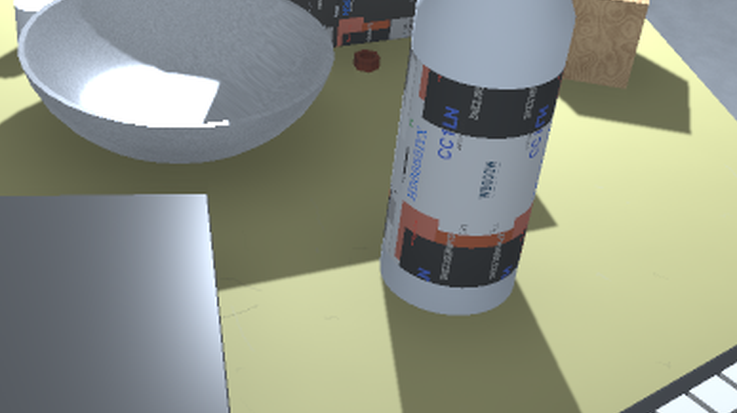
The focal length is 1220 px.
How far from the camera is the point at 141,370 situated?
42.7 centimetres

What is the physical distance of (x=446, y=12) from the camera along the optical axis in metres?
0.448

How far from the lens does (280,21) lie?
0.641 m

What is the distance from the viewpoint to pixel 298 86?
2.022 feet

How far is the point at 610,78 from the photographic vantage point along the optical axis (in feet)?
2.256
